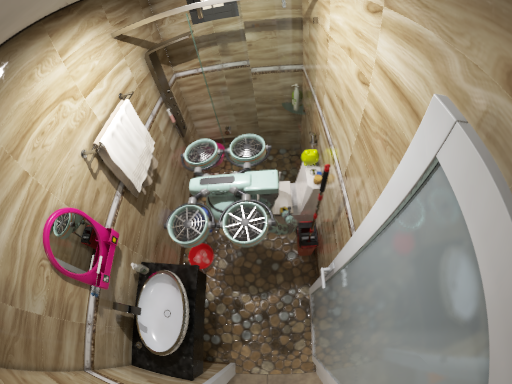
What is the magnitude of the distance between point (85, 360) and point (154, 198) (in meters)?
1.47

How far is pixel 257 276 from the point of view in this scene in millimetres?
2166

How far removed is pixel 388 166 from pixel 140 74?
1.99m

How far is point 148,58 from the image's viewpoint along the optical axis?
1.57 meters

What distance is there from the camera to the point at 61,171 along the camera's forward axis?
84.0 centimetres

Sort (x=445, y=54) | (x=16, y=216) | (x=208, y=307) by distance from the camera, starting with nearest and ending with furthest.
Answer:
(x=445, y=54)
(x=16, y=216)
(x=208, y=307)

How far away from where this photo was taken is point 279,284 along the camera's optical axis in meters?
2.09

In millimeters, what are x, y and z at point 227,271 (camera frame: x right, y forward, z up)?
(-306, 2228, -852)

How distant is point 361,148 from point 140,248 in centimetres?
168.6

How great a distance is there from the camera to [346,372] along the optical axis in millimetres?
683

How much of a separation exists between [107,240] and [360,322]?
1442mm

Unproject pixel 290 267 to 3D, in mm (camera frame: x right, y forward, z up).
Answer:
(361, 2178, -790)

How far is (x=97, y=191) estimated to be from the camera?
1.14 metres

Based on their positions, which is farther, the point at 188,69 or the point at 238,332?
the point at 188,69

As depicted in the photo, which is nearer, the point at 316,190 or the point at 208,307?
the point at 316,190

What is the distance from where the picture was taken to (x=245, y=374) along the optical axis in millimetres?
1607

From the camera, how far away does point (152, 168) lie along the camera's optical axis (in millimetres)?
1706

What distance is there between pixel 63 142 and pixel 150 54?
123.9 centimetres

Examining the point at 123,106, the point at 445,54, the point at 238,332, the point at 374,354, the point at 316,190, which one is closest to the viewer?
the point at 445,54

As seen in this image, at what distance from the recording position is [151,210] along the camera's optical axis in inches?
70.60

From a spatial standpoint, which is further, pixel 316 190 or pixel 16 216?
pixel 316 190

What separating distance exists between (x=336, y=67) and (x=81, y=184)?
5.220 ft

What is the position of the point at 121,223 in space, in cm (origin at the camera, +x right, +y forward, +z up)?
(-96.8, 136.0, -22.7)
